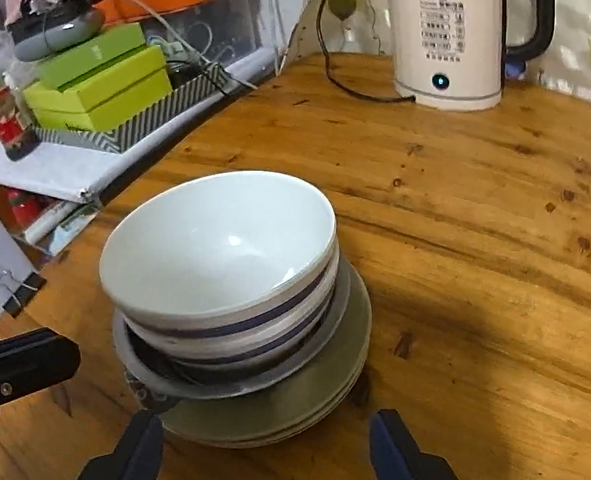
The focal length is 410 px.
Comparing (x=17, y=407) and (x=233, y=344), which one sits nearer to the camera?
(x=233, y=344)

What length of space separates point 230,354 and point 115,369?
147mm

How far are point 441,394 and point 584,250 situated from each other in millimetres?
182

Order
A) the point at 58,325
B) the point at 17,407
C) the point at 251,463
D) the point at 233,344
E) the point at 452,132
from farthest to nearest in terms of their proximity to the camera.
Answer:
the point at 452,132 → the point at 58,325 → the point at 17,407 → the point at 251,463 → the point at 233,344

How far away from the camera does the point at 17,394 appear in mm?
121

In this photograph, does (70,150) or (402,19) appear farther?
(70,150)

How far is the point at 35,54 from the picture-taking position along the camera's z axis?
0.482 meters

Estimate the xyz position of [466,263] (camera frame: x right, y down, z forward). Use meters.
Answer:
(0.124, 0.014, 0.282)

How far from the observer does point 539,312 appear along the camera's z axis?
0.794 feet

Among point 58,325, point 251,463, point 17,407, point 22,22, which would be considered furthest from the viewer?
point 22,22

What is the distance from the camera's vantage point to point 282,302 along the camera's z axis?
0.156 metres

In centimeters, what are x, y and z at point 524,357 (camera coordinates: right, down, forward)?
(14.3, 6.6, 22.1)

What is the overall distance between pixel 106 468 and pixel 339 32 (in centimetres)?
73.3

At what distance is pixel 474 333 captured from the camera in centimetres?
23.9

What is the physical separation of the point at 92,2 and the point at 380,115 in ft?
1.517

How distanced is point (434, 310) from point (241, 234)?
0.437 ft

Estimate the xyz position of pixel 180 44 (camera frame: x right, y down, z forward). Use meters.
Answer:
(-0.179, -0.328, 0.610)

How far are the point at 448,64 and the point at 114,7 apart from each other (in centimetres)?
55.9

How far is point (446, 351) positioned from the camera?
0.766ft

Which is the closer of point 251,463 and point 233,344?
point 233,344

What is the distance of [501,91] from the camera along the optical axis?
0.468 metres

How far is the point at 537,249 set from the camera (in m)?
0.282

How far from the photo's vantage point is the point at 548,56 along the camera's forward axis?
47.3 centimetres
